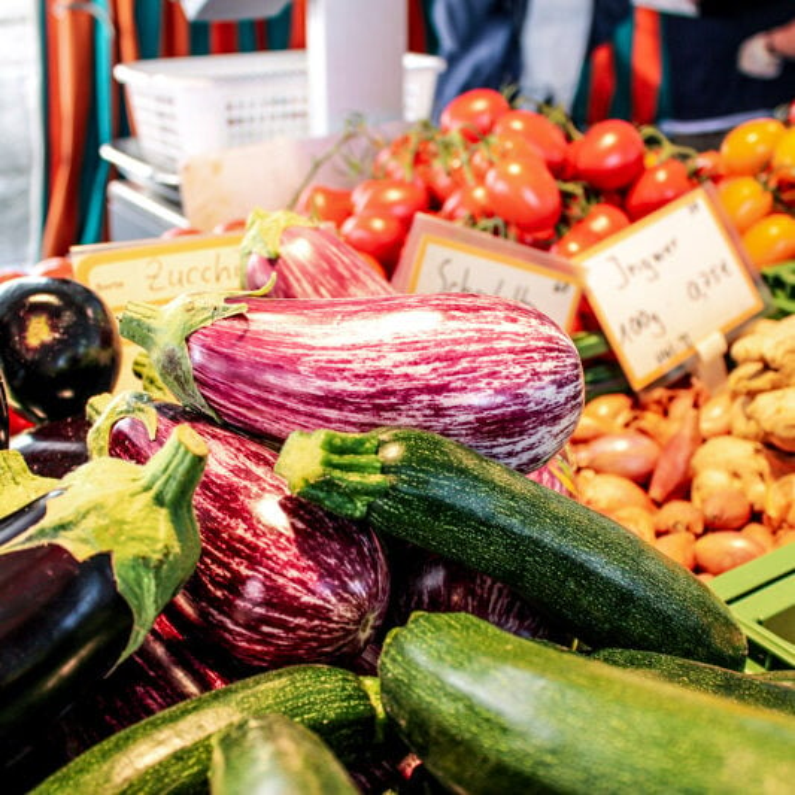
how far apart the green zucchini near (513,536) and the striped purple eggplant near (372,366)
9.3 centimetres
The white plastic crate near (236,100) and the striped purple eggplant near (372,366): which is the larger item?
the white plastic crate
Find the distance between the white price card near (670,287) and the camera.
92.3 centimetres
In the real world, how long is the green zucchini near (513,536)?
20.6 centimetres
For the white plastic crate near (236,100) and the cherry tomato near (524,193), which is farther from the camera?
the white plastic crate
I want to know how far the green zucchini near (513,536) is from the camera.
54.5 centimetres
